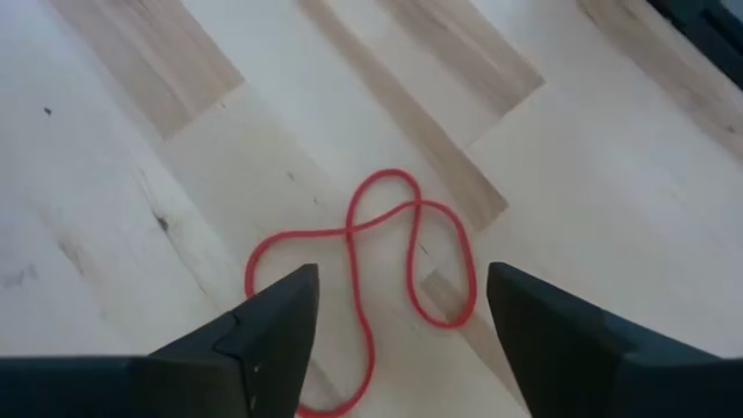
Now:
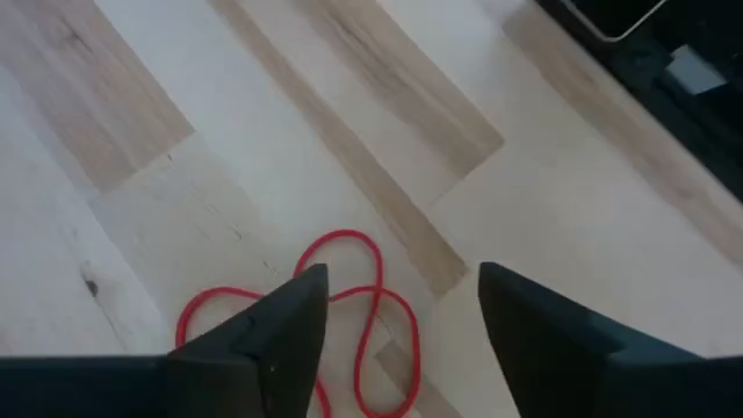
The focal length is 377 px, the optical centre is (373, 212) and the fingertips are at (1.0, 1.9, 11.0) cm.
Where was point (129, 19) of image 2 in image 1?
out of view
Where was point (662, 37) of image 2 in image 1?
out of view
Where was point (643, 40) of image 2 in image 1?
out of view
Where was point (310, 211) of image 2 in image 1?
[356, 153]
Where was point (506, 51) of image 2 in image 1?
out of view
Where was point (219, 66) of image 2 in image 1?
[264, 16]
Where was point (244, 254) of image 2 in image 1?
[297, 195]
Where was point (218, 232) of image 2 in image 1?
[273, 176]
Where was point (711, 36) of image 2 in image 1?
out of view
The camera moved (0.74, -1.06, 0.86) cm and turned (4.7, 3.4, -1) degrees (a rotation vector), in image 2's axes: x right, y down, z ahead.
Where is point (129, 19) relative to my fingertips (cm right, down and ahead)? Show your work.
In image 1: out of view, so can't triangulate
Depth ≈ 14.3 cm
Right of the camera ≈ -9.4 cm
Down from the camera ≈ -7.4 cm
Offset = (right, down, depth) − fingertips = (-9.4, -7.4, 14.3) − (1.0, 1.9, 11.0) = (-10.4, -9.3, 3.3) cm
Between the fingers? no
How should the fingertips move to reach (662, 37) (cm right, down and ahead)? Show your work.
In image 1: out of view, so can't triangulate
Depth ≈ 14.0 cm
Right of the camera ≈ 10.9 cm
Down from the camera ≈ -6.6 cm
Offset = (right, down, depth) − fingertips = (10.9, -6.6, 14.0) − (1.0, 1.9, 11.0) = (9.9, -8.5, 3.0) cm
Between the fingers? no
